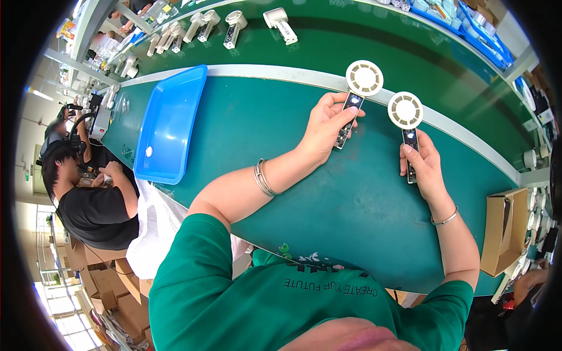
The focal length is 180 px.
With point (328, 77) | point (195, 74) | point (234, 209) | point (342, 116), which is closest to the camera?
point (342, 116)

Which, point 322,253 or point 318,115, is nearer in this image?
point 318,115

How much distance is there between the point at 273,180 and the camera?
28.8 centimetres

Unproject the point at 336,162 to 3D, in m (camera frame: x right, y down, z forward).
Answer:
(0.084, -0.027, 0.324)

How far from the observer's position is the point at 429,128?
0.278m

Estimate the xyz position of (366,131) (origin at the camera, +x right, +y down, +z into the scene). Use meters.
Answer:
(0.143, -0.087, 0.314)

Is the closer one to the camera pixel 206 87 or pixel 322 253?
pixel 322 253

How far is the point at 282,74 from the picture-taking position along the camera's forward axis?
361 millimetres

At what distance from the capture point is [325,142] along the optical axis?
26.1cm

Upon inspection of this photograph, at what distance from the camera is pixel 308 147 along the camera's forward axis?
0.272 meters

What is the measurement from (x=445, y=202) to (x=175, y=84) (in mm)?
736

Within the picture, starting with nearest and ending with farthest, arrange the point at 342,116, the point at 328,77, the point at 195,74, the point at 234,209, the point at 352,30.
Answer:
the point at 342,116 → the point at 234,209 → the point at 328,77 → the point at 195,74 → the point at 352,30

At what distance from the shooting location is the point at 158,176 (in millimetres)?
411

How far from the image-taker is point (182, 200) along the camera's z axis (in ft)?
1.273

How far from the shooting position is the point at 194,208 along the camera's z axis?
0.895ft

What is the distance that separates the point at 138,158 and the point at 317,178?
547 mm

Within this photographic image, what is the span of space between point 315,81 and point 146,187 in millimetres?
615

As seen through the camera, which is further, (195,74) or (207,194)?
(195,74)

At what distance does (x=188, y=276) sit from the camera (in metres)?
0.150

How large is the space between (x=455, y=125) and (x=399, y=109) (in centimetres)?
22.1

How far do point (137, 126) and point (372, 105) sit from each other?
0.785 meters

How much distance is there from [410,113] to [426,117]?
4.69 inches

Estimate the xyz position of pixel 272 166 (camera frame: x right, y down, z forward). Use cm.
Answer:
(-2.9, -1.8, 29.0)
